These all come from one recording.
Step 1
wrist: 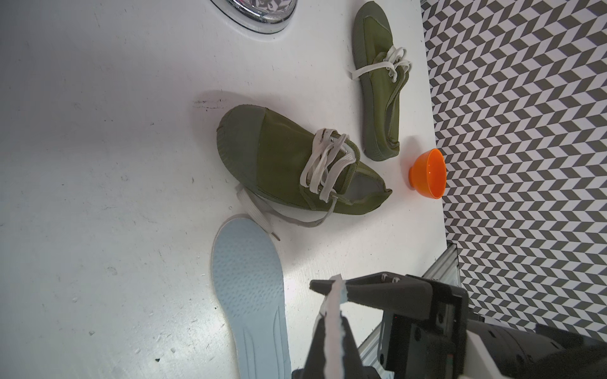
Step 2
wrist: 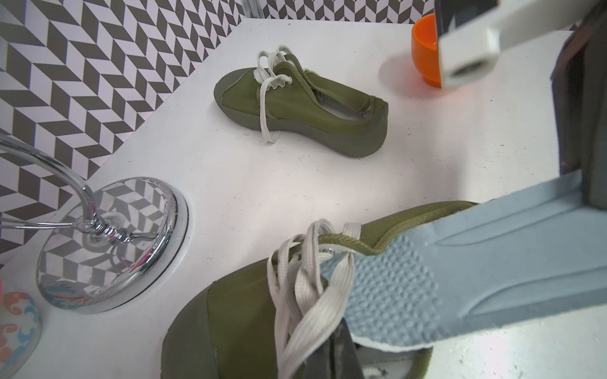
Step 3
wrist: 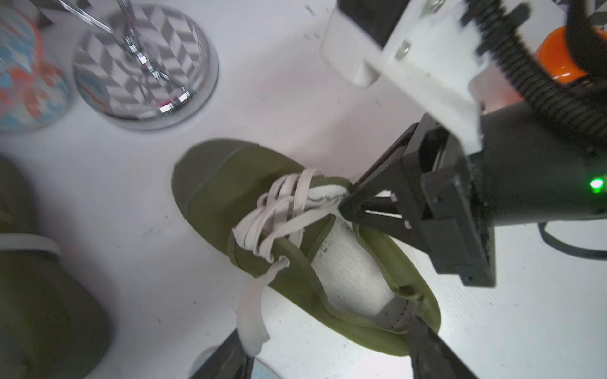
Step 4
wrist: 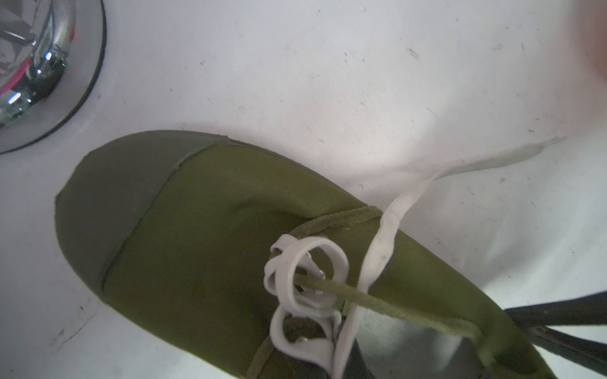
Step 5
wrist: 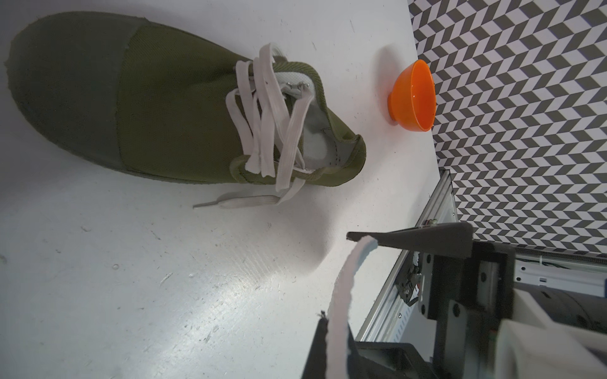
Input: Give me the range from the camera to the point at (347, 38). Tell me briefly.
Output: 33.7 centimeters, roughly.
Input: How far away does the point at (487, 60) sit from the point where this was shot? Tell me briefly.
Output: Roughly 45.6 centimeters.
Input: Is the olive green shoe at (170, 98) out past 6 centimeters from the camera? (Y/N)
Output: Y
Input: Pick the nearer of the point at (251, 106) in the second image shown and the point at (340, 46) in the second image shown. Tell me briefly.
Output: The point at (251, 106) in the second image shown is in front.
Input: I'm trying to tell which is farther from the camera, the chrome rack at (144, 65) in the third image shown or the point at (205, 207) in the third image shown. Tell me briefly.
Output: Farther: the chrome rack at (144, 65) in the third image shown
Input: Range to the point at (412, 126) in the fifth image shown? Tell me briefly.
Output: It's roughly 36.9 centimeters from the lens.
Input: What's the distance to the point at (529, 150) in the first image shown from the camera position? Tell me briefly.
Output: About 52.0 centimeters.
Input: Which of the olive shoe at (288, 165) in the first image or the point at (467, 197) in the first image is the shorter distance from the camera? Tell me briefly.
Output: The olive shoe at (288, 165) in the first image is nearer the lens.
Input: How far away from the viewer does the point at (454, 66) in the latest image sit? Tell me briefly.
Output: The camera is 49.3 centimeters from the point at (454, 66) in the latest image.
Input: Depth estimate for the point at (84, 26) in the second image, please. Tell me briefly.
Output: Maybe 29.5 centimeters.
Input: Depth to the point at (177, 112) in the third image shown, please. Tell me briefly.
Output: 24.0 centimeters or so.
